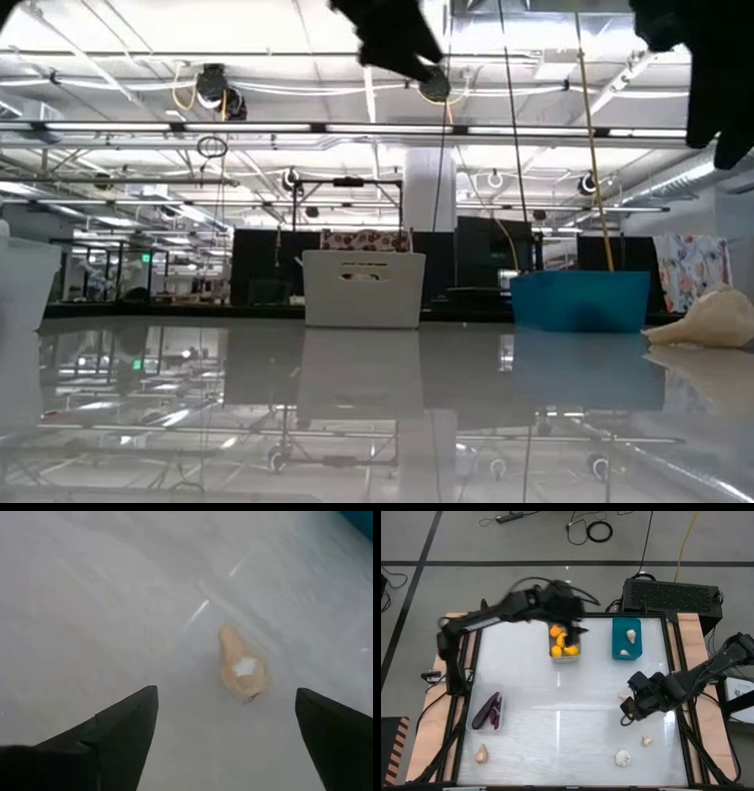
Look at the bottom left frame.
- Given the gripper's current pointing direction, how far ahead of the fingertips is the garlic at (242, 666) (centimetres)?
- 12.4 cm
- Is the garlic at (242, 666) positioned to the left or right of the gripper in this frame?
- right
